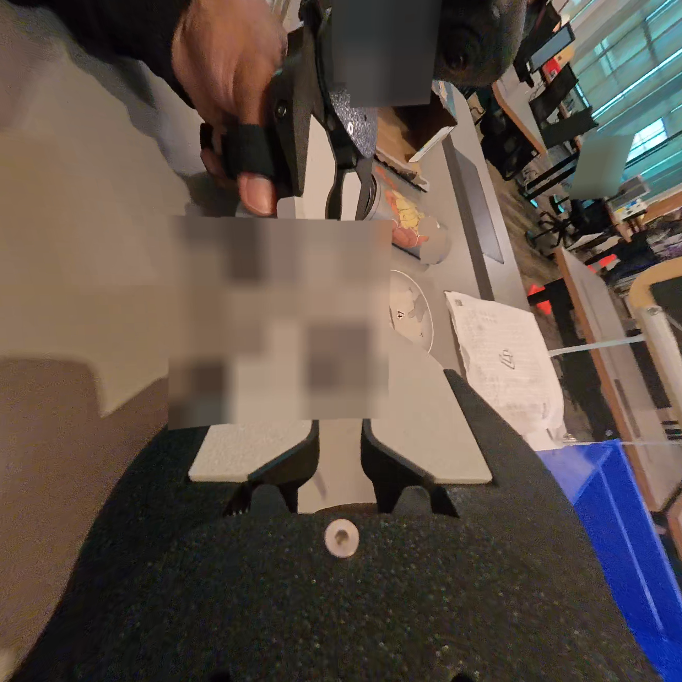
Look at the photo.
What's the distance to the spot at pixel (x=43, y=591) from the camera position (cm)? 12.3 centimeters
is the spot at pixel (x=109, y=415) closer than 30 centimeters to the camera yes
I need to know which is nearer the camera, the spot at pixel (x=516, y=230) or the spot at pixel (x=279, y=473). the spot at pixel (x=279, y=473)
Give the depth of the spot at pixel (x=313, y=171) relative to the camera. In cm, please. 14.9 centimeters
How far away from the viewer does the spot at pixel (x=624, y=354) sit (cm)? 160.4 centimeters
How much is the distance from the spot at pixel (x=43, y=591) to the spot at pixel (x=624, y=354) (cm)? 226.9 centimeters
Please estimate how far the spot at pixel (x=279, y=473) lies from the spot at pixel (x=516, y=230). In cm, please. 425.5 centimeters
